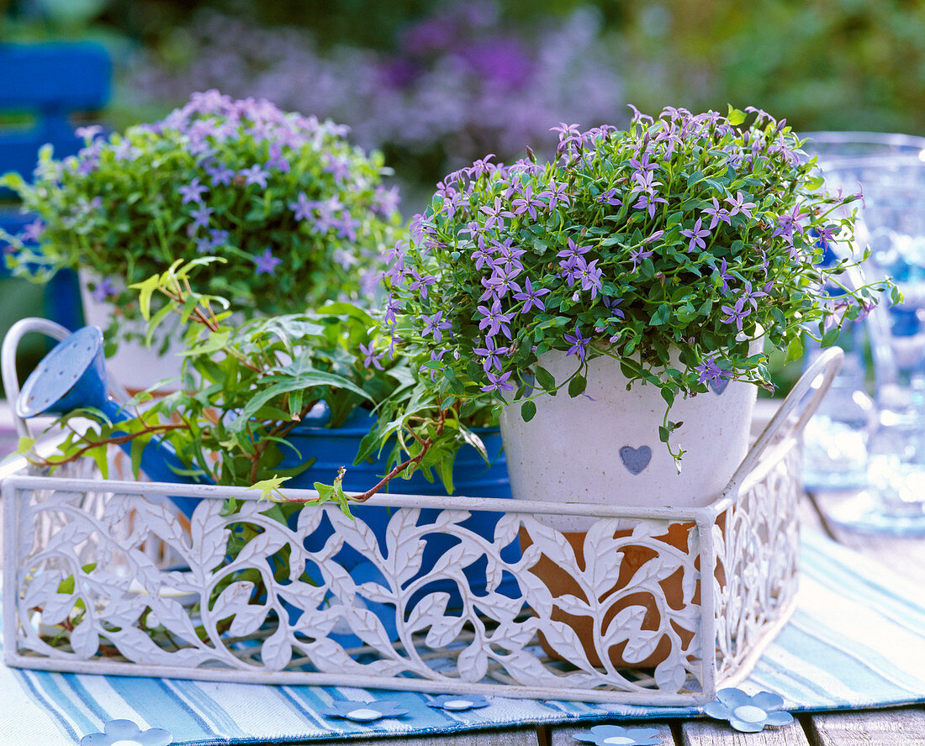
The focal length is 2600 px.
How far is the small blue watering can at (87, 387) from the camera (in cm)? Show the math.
Endpoints: (17, 396), (197, 504)
Real size ~ 11.0 cm
Size in the image = sqrt((197 - 17)**2 + (504 - 396)**2) = 210 px
Depth = focal length * real size / size in the image = 2600 * 11.0 / 210 = 136.2 cm
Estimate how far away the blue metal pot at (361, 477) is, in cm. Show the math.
Endpoints: (359, 407), (358, 645)
Real size ~ 12.6 cm
Size in the image = sqrt((359 - 358)**2 + (645 - 407)**2) = 238 px
Depth = focal length * real size / size in the image = 2600 * 12.6 / 238 = 137.6 cm
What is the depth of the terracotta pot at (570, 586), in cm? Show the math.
Endpoints: (529, 569), (700, 569)
Real size ~ 8.7 cm
Size in the image = 700 - 529 = 171 px
Depth = focal length * real size / size in the image = 2600 * 8.7 / 171 = 132.3 cm
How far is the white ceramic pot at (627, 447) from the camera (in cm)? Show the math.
Endpoints: (500, 421), (750, 435)
Real size ~ 12.6 cm
Size in the image = sqrt((750 - 500)**2 + (435 - 421)**2) = 250 px
Depth = focal length * real size / size in the image = 2600 * 12.6 / 250 = 131.0 cm
